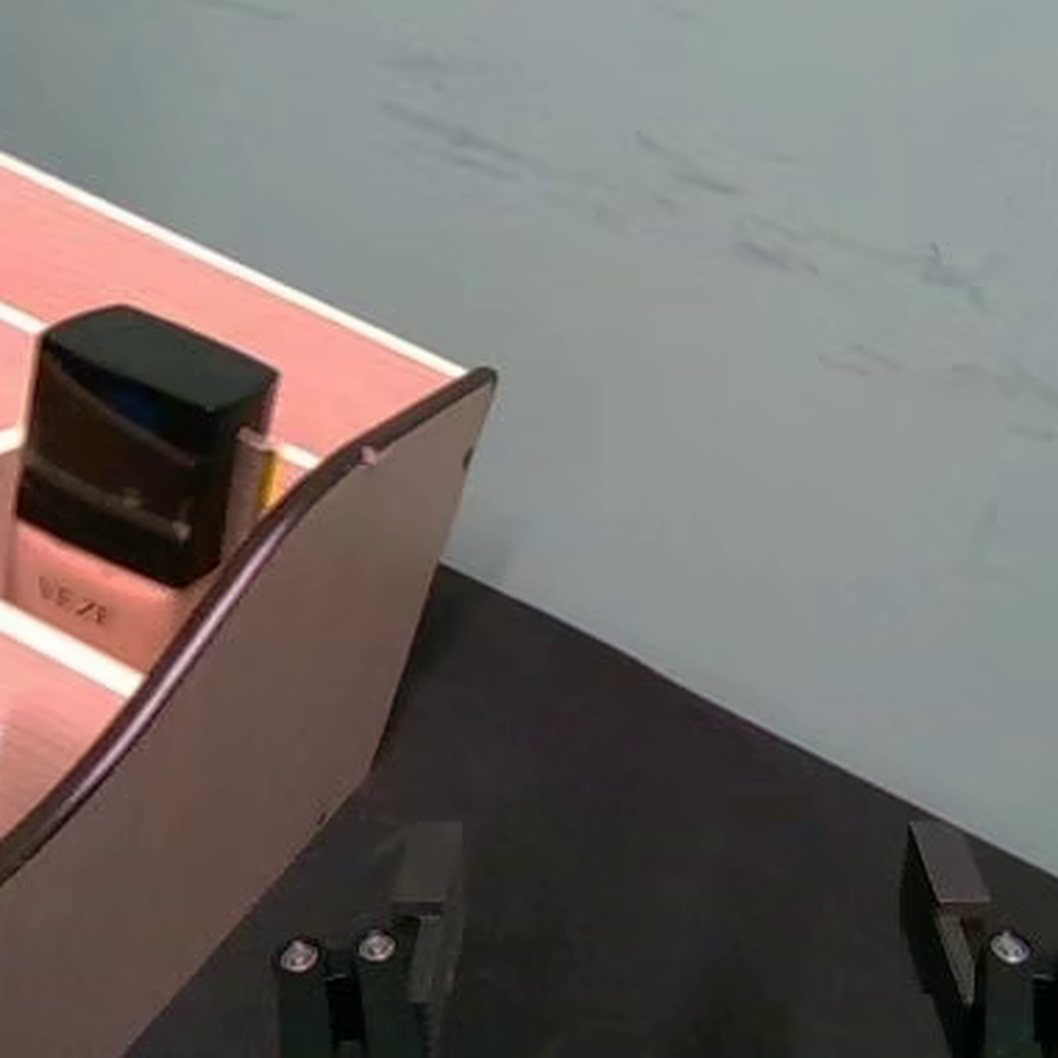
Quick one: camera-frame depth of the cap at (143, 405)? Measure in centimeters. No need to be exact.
20 cm
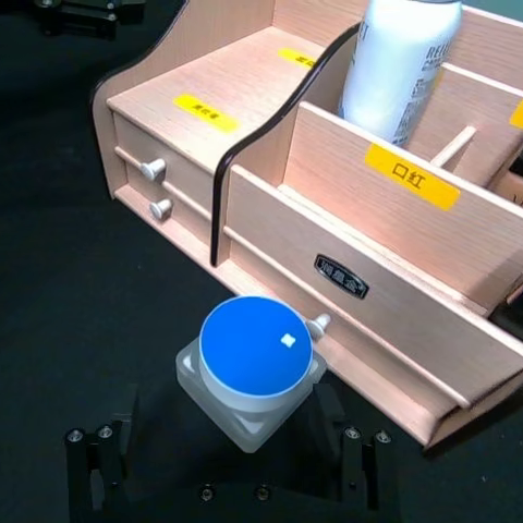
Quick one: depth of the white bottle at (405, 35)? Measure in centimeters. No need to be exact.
19 cm
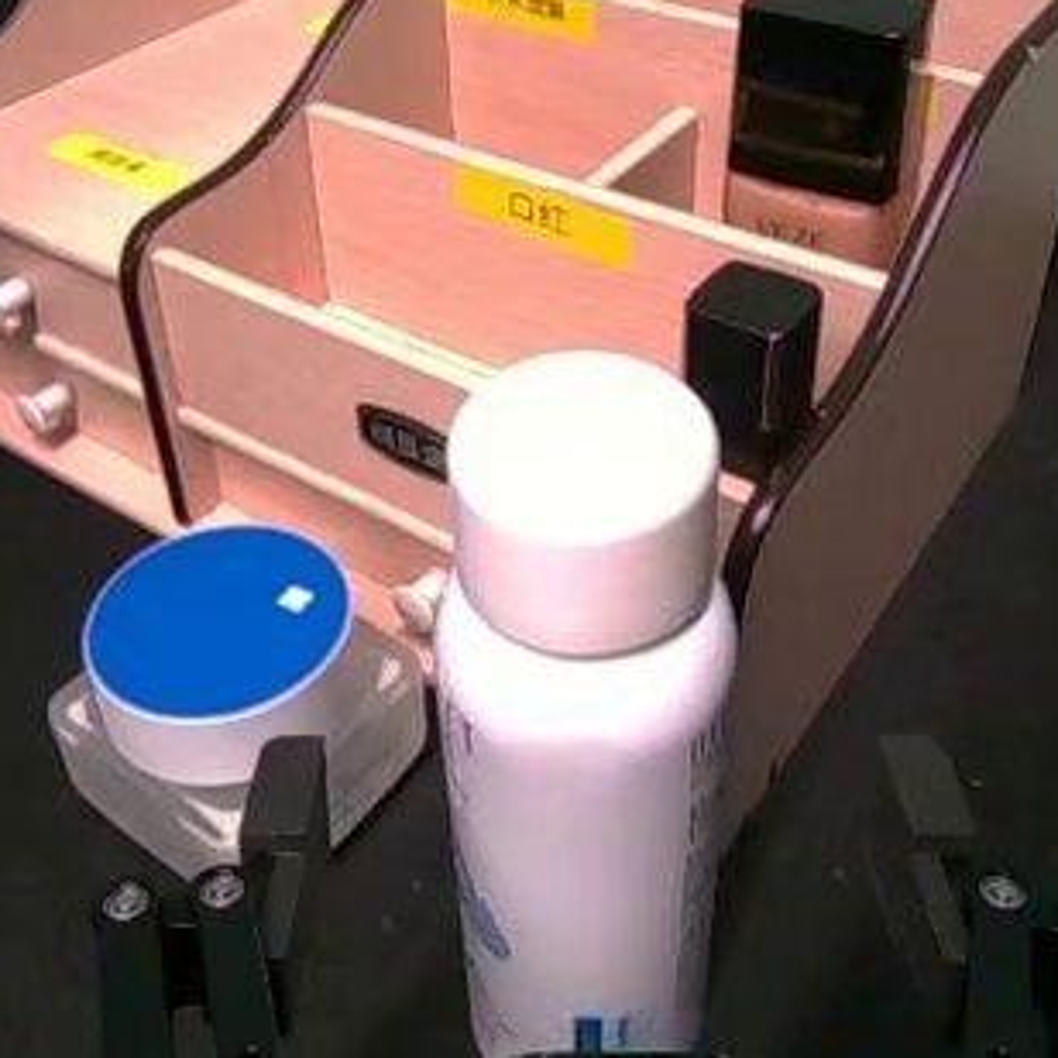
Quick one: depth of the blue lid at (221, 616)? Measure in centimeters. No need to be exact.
27 cm
